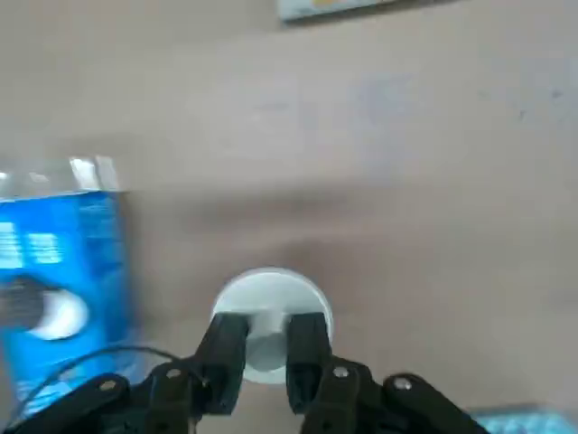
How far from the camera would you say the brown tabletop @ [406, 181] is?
0.302 m
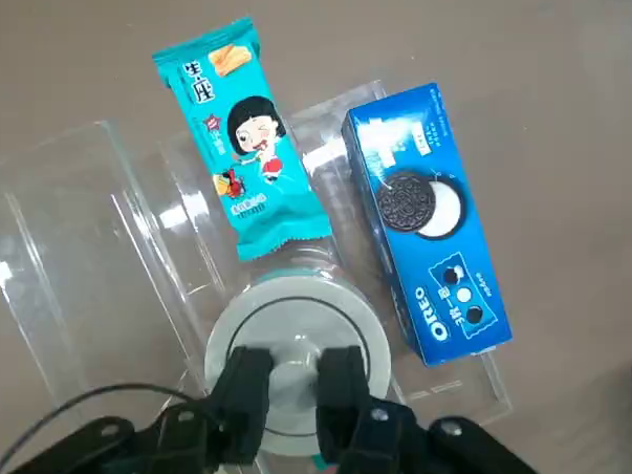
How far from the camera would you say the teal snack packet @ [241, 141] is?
0.212 m
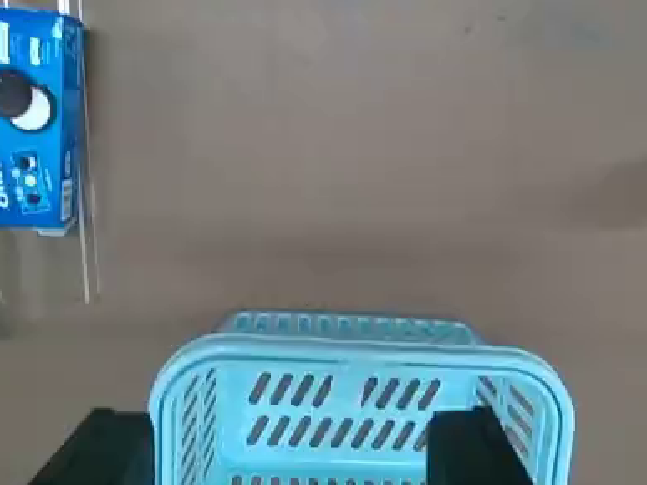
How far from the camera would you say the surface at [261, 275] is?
0.645 m
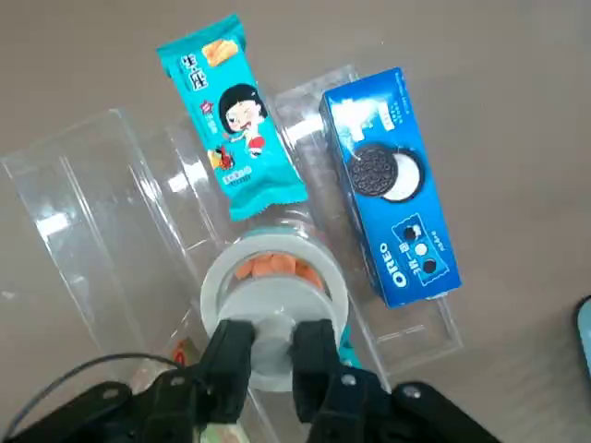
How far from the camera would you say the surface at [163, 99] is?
0.343 m
